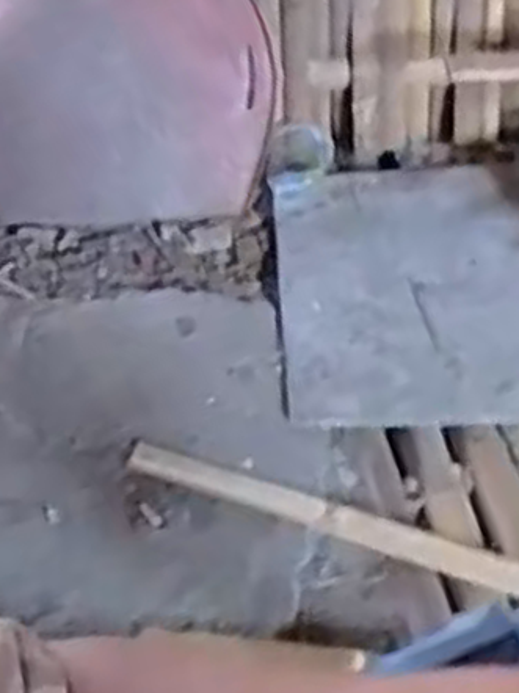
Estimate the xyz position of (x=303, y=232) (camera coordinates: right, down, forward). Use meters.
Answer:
(0.060, -0.157, 1.600)

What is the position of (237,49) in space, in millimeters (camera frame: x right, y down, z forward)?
(-29, -397, 1523)

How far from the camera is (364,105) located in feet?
5.521

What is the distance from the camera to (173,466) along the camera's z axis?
4.319 ft

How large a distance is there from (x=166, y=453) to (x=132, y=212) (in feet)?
1.373

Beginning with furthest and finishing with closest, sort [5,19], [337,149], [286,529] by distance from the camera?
[337,149], [5,19], [286,529]

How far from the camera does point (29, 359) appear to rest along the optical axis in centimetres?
143.2

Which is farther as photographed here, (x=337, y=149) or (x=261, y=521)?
(x=337, y=149)

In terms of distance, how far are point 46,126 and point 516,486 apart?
0.772 metres

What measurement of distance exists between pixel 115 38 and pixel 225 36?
14.7 centimetres

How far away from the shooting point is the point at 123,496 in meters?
1.299

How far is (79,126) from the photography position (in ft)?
5.152

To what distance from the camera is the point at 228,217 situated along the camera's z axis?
1605mm

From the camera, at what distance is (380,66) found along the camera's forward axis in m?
1.627

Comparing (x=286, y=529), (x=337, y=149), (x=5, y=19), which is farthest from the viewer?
(x=337, y=149)

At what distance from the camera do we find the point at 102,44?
1511 millimetres

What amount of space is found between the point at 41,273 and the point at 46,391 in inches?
9.17

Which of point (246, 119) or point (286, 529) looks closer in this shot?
point (286, 529)

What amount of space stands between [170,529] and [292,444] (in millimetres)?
173

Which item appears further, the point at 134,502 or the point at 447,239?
the point at 447,239

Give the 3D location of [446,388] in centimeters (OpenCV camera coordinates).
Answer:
(22.2, 4.7, 142.0)

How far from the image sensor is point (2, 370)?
1416mm

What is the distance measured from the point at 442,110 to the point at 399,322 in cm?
35.7
